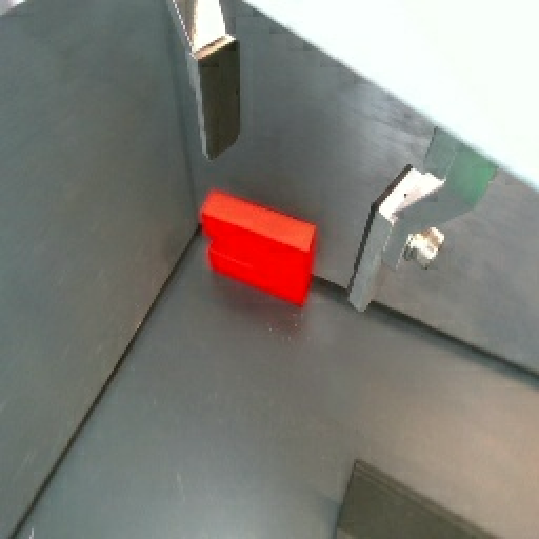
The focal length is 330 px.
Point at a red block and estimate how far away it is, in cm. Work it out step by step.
Location: (266, 249)
Endpoints: (202, 227), (311, 266)
Apparent span = √((311 − 202)² + (266 − 227)²) = 116 px
Actual span ≈ 10.4 cm
Distance = focal length × actual span / apparent span = 330 × 10.4 / 116 = 29.6 cm
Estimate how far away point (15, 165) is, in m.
0.252
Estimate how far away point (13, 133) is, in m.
0.253
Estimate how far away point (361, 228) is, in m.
0.308
